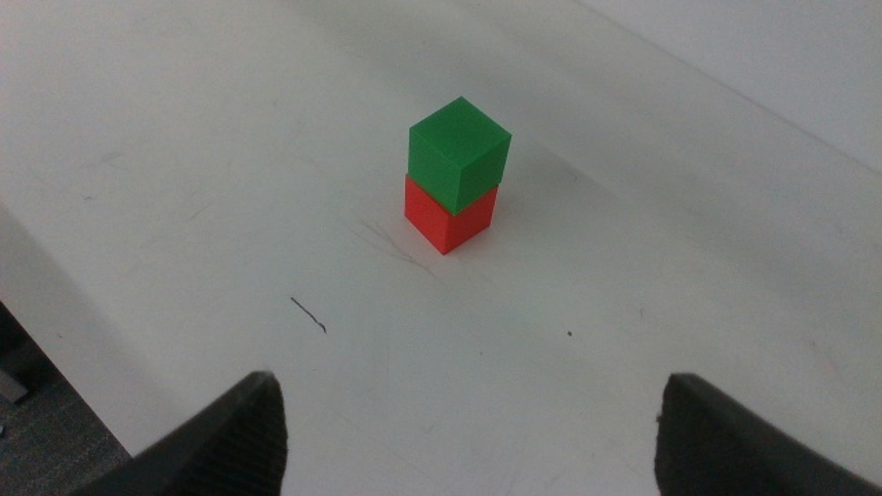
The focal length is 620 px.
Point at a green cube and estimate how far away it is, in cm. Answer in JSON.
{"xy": [460, 142], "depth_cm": 40.9}
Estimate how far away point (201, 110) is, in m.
0.551
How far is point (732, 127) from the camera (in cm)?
60.0
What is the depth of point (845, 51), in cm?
54.5
